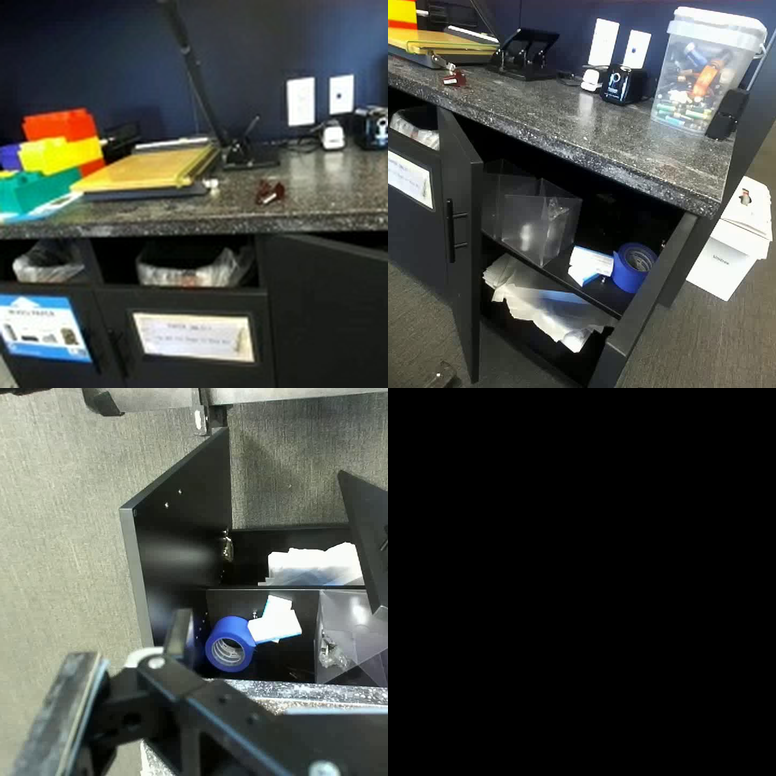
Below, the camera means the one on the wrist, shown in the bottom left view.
Prompt: So how far away from us is the blue tape roll near (232, 645) in this picture? Report lengths in centimetres.
Response: 96.9

Prompt: What's the depth of pixel (170, 583) in this frame? Report lengths in centimetres.
Response: 69.8

Prompt: Along the viewing direction, how far away is pixel (291, 448)? Report lengths in centimetres.
Response: 122.4

Prompt: What depth does the camera see pixel (211, 703) at? Report lengths in centimetres.
Response: 9.3

Prompt: What's the distance to pixel (62, 432) from the camera position? Report lengths in centimetres.
Response: 138.9

